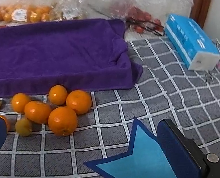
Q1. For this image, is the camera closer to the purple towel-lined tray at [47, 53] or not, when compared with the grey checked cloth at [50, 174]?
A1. no

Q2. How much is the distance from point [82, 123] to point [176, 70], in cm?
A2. The direct distance between point [82, 123] and point [176, 70] works out to 22.5 cm.

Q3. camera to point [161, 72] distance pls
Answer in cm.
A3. The camera sees point [161, 72] at a depth of 36.2 cm.

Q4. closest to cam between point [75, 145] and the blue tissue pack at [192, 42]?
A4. The nearer to the camera, of point [75, 145] and the blue tissue pack at [192, 42], is point [75, 145].

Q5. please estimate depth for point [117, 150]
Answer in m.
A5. Along the camera's viewing axis, point [117, 150] is 0.242 m out.

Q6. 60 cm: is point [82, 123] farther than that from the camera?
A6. no

